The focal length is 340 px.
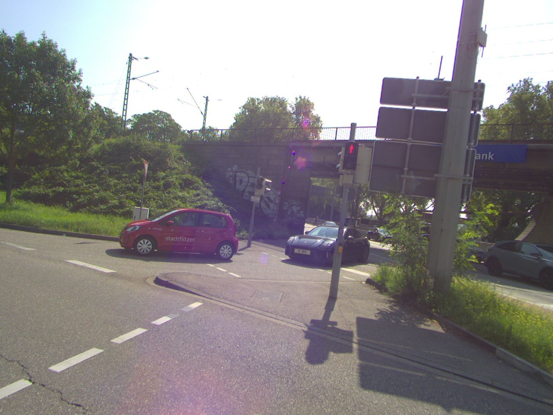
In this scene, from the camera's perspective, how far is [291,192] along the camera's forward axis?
24346 millimetres

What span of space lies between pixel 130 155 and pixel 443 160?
21670mm

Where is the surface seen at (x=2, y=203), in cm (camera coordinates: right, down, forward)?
(-1423, -21, 1747)

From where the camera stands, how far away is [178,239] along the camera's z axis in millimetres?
9922

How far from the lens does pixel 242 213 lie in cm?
2344

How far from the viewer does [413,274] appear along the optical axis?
7.31m

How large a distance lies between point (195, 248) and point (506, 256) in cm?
1323

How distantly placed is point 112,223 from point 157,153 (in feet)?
37.3

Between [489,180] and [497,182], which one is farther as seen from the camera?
[497,182]

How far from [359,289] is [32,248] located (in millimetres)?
8271

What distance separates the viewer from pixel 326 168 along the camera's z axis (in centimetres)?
2588

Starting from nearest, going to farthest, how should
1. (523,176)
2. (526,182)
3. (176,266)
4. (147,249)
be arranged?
(176,266), (147,249), (523,176), (526,182)

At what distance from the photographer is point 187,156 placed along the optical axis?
1073 inches

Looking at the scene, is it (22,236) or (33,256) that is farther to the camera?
(22,236)

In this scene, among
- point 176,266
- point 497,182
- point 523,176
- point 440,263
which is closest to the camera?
point 440,263

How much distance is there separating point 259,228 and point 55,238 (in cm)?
1226

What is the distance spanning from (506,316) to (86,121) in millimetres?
19406

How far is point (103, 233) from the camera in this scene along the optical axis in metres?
12.6

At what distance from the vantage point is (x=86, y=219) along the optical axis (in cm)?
1328

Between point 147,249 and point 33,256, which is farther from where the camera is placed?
point 147,249

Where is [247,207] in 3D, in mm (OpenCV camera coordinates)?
(-2128, 14, 25173)

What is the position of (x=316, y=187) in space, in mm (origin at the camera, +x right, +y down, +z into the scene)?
(7556, -3652, 64328)

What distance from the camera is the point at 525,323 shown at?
5.08 m
